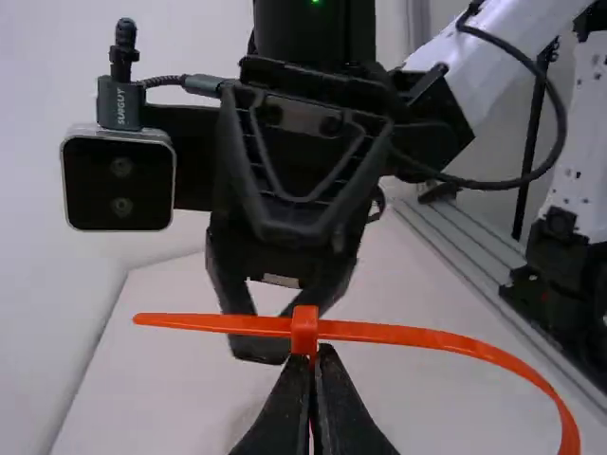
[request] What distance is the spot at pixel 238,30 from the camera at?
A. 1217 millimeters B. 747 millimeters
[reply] B
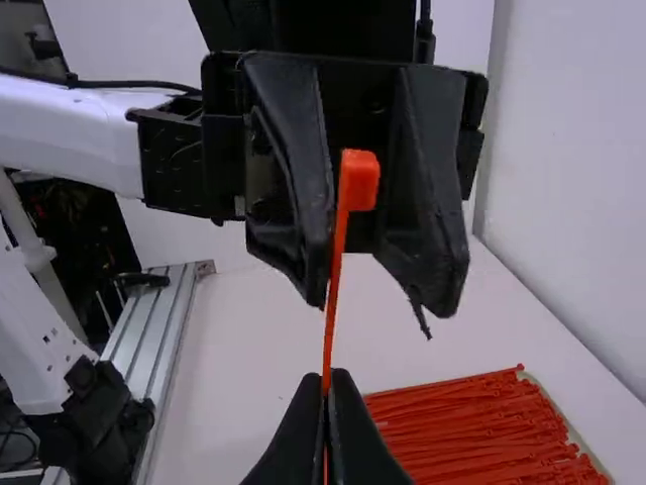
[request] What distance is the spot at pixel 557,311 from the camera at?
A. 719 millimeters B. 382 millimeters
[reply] A
